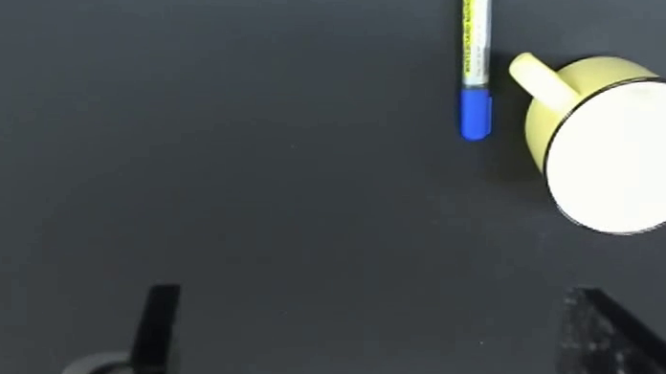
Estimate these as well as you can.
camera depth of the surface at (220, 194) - 54 centimetres.
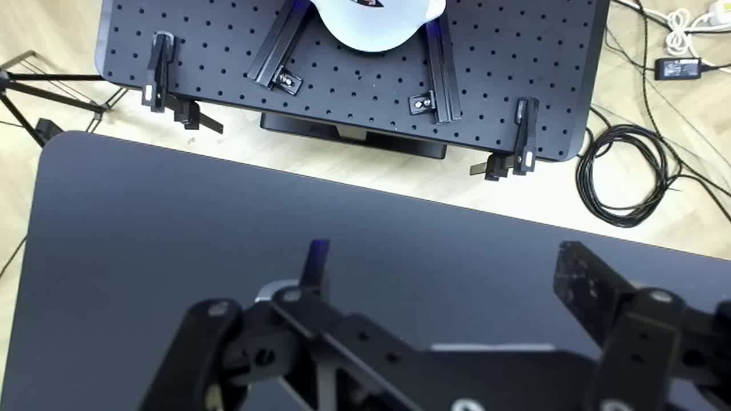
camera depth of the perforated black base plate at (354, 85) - 60 centimetres.
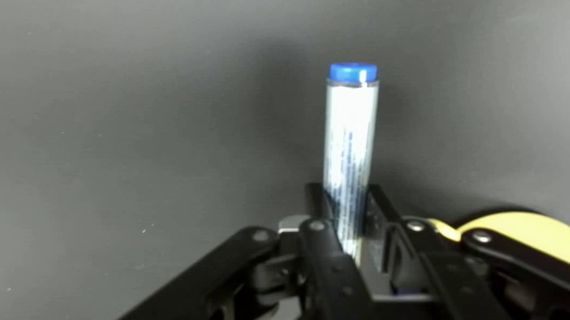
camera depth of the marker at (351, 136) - 15 centimetres.
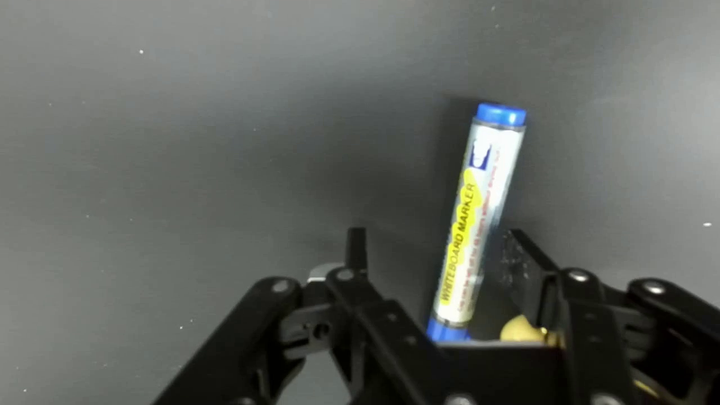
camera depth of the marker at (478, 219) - 16 centimetres.
